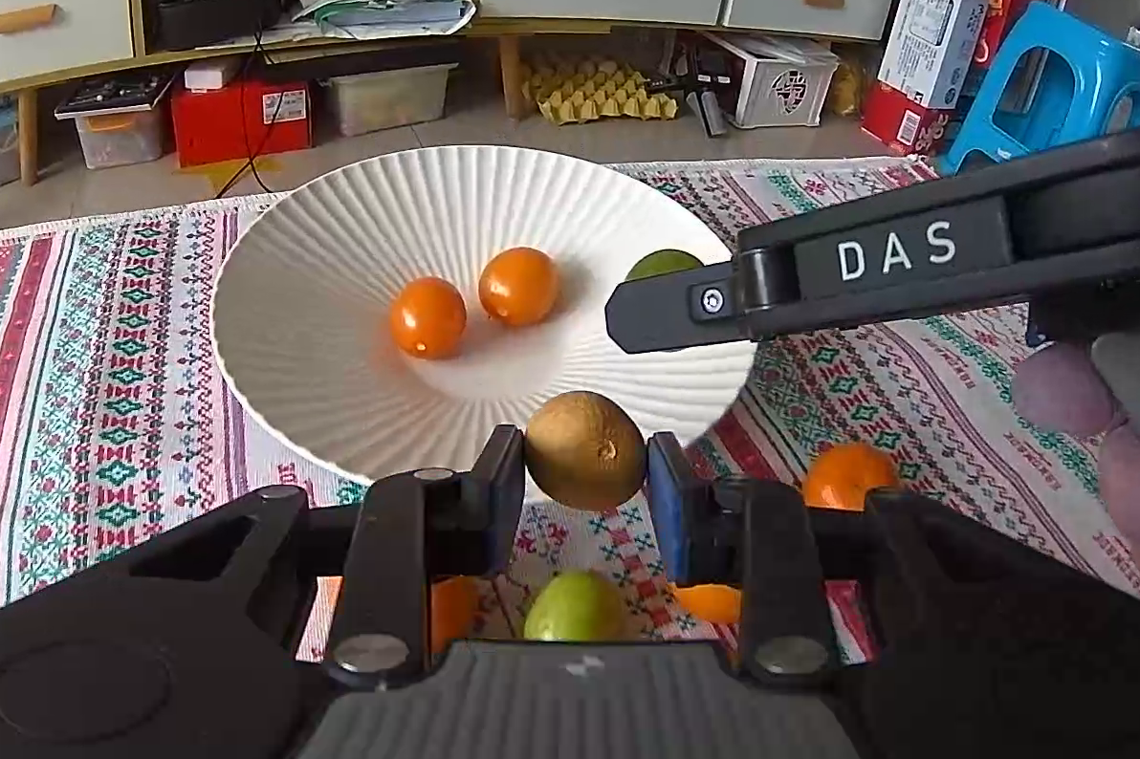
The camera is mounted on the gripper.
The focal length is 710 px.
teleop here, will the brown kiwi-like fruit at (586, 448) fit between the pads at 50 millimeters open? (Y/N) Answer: Y
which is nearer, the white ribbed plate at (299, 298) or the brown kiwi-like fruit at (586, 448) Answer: brown kiwi-like fruit
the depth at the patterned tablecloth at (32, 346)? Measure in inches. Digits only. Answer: 9.9
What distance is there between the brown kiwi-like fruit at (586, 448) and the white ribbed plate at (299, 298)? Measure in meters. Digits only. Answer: 0.175
